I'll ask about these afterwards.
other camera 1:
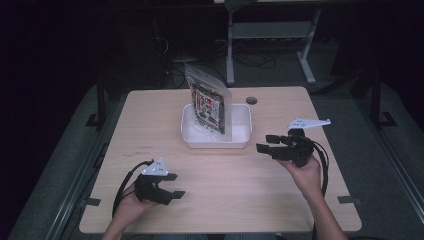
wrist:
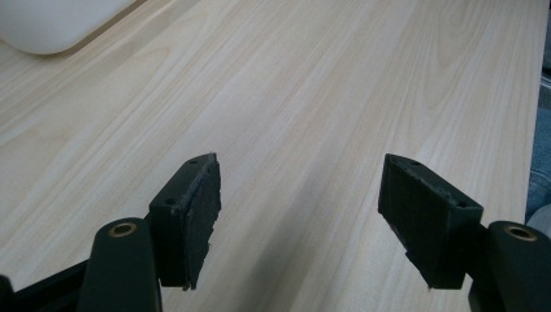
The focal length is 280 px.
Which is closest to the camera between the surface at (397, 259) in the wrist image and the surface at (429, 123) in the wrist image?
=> The surface at (397, 259) in the wrist image is closer.
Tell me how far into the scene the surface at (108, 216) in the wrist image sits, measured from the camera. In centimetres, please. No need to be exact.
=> It's roughly 14 cm from the lens.
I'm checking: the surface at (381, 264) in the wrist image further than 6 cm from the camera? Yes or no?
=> Yes.
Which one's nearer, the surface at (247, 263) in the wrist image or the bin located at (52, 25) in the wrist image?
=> The nearer one is the surface at (247, 263) in the wrist image.
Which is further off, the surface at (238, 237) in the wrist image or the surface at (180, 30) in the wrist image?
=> The surface at (180, 30) in the wrist image.
